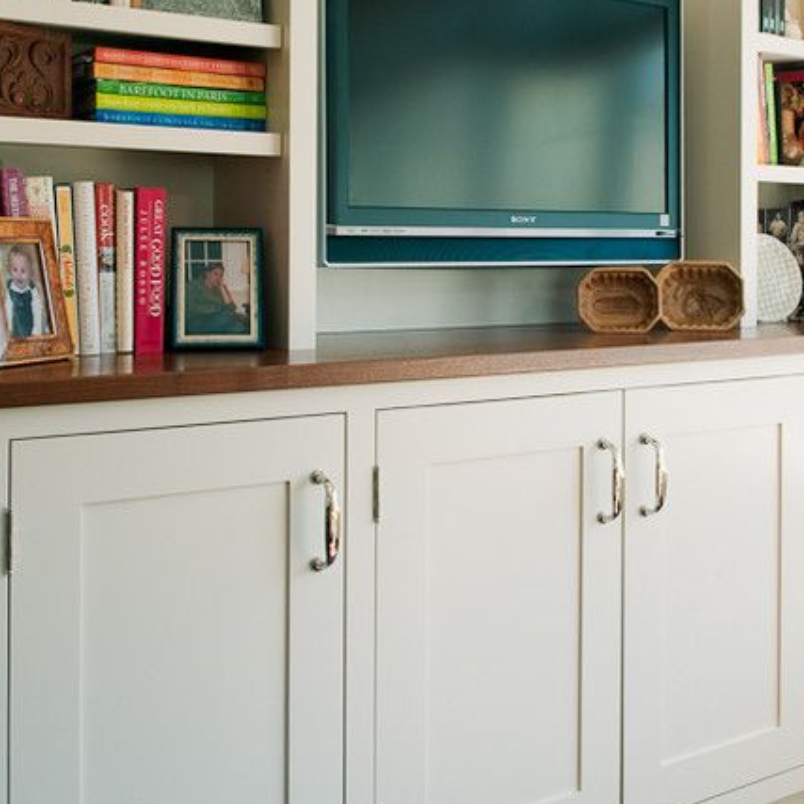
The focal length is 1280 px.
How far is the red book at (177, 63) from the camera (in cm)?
205.3
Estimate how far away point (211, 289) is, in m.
2.07
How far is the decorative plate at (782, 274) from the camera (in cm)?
294.1
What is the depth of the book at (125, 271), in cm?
200.8
